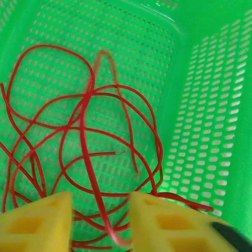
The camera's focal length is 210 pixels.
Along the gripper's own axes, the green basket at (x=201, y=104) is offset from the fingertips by 10.0 centimeters to the right, 0.4 centimeters up and 12.1 centimeters forward.
